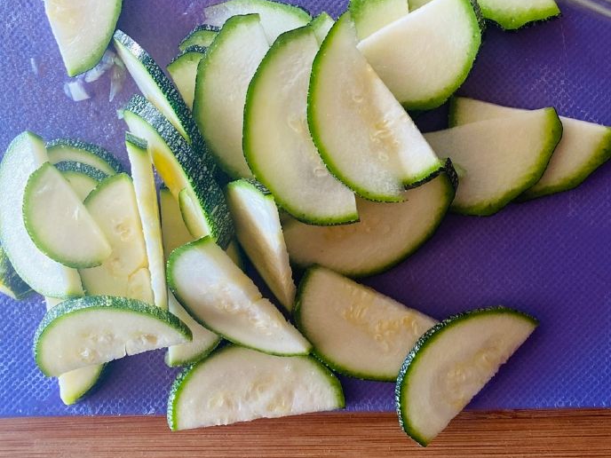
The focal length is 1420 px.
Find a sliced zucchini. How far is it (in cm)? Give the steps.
Position in the image: (290, 134)
Opposite edges: (272, 46), (309, 222)
Apparent span = sqrt((309 - 272)^2 + (222 - 46)^2) = 180 px
Physical span ≈ 4.6 cm
Distance from the camera = focal length * physical span / apparent span = 1420 * 4.6 / 180 = 36.3 cm
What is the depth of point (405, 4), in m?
0.370
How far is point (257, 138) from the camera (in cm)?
36.2
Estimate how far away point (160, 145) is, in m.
0.367
